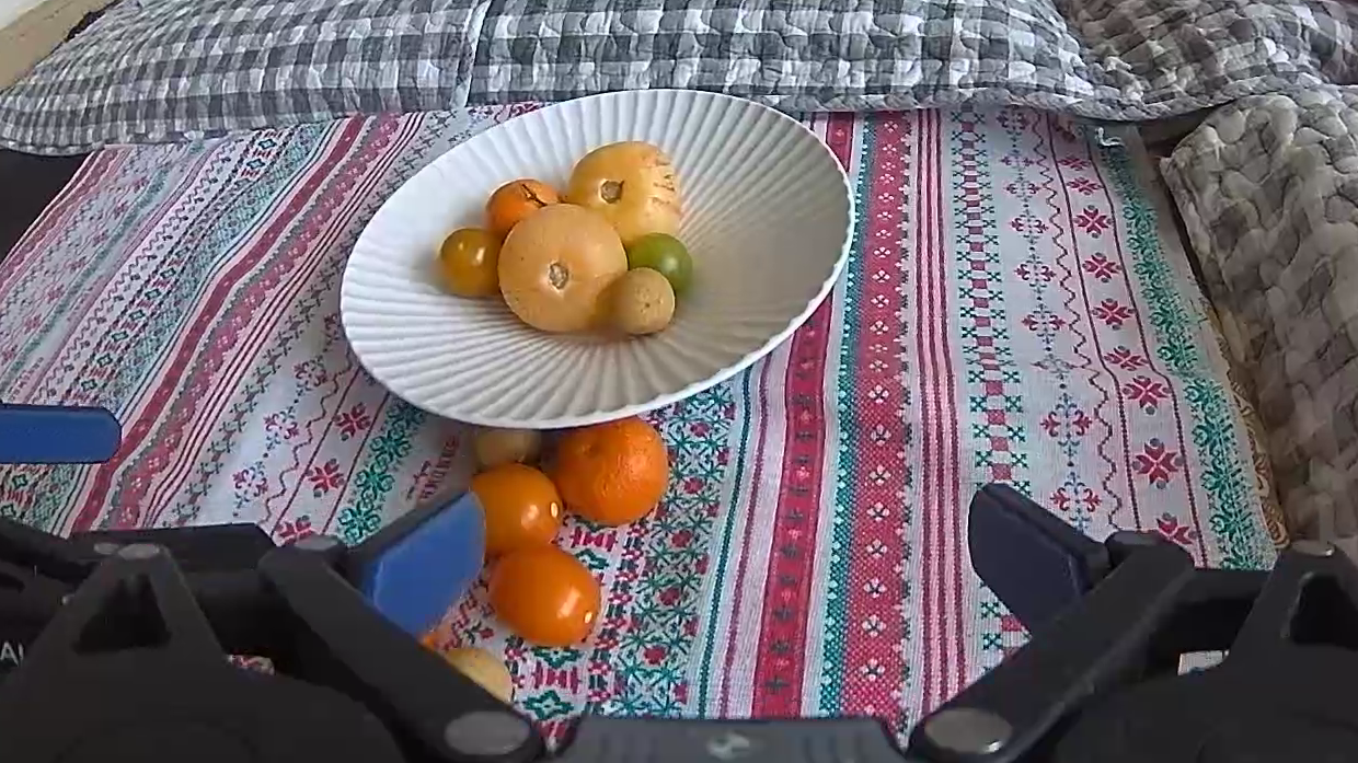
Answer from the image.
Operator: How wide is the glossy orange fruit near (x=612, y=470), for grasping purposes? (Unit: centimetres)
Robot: Around 3.8 centimetres
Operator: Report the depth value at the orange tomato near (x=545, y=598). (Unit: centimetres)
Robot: Around 22.6 centimetres
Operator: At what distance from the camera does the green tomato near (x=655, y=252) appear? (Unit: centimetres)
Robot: Around 32.9 centimetres
